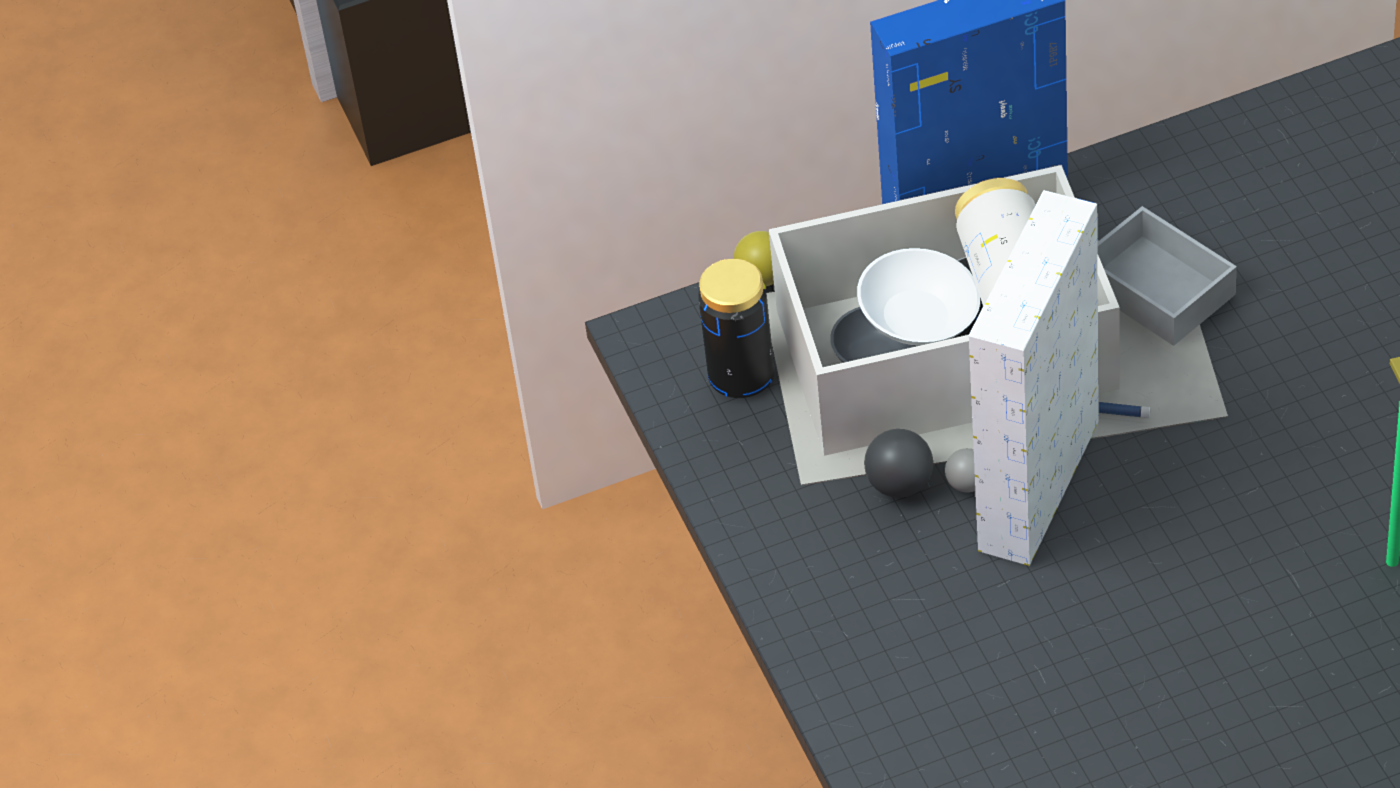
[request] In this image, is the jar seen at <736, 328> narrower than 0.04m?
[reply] nope
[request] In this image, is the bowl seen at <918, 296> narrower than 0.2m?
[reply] yep
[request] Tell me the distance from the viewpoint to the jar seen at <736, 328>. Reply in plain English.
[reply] Looks like 3.71m.
